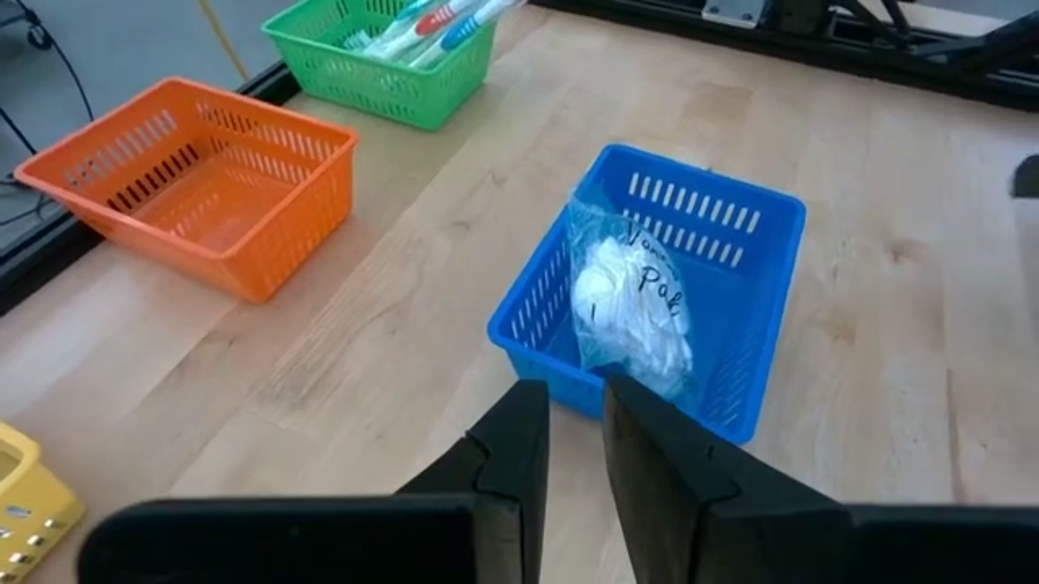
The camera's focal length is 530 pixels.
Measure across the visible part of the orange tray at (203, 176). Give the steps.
True span ≈ 15.1 cm
Edges: (91, 123), (331, 230)
Span in the image = √((331 - 91)² + (230 - 123)²) = 263 px
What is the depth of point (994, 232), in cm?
34.0
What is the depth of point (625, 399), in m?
0.09
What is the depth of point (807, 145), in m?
0.40
